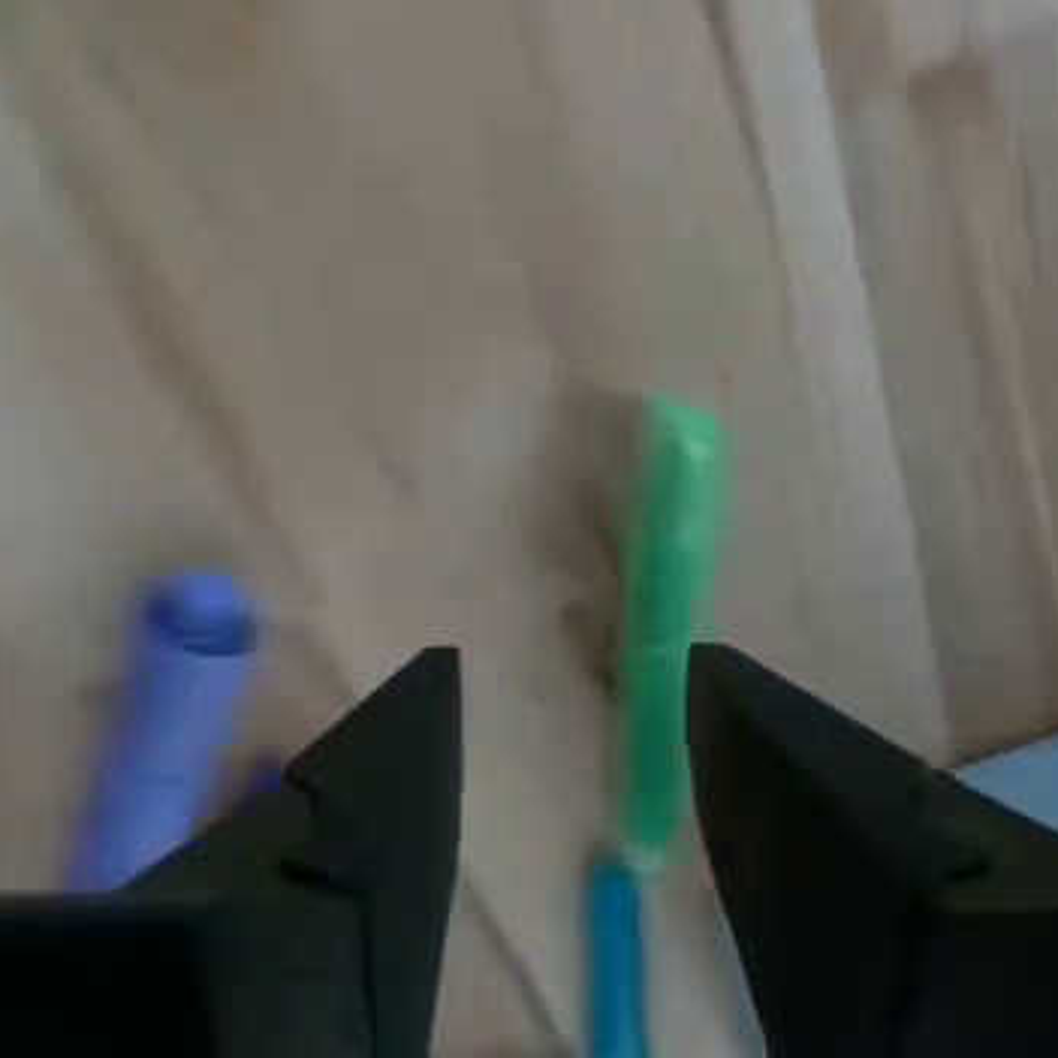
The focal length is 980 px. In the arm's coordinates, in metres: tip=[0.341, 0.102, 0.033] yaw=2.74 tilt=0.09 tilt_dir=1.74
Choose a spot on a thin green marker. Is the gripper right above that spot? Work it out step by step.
Thin green marker: at (661, 622)
Where the gripper would land: (550, 526)
Gap right in the picture: about 0.018 m
Gap up in the picture: about -0.016 m
Picture right, in the arm's axes = (cos(yaw), sin(yaw)) = (cos(2.74), sin(2.74)) = (-0.920, 0.391)
Picture up, in the arm's axes = (-sin(yaw), cos(yaw)) = (-0.391, -0.920)
Move = gap right * picture right + gap up * picture up = 0.018 * (-0.920, 0.391) + (-0.016) * (-0.391, -0.920) = (-0.010, 0.022) m
Goal = tip + move = (0.341, 0.102) + (-0.010, 0.022) = (0.331, 0.124) m
Distance to move = sqrt((-0.010)^2 + 0.022^2) = 0.024 m
Lined up (within 0.02 m)? 0.024 >= 0.02, so no
